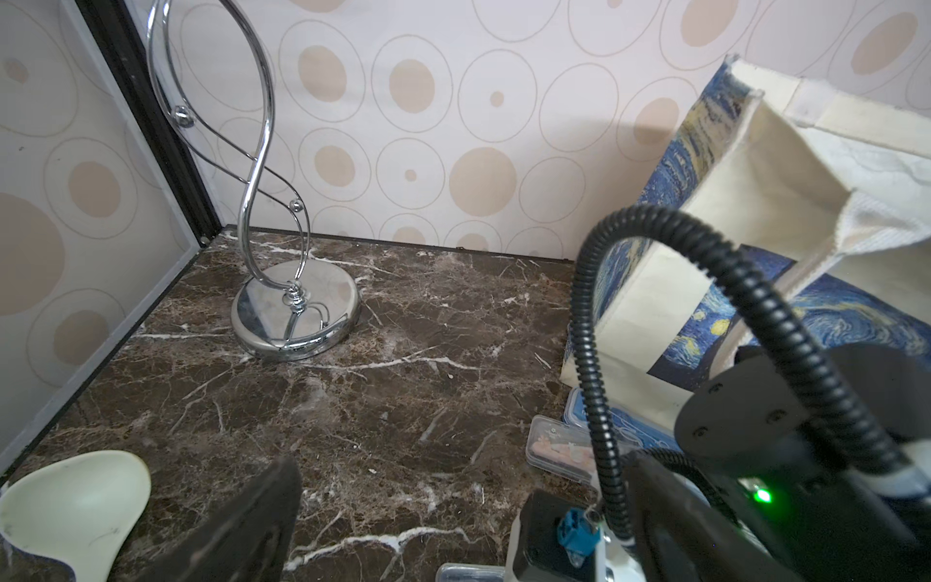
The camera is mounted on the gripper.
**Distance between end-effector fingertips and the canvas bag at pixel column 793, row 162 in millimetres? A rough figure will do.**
about 232 mm

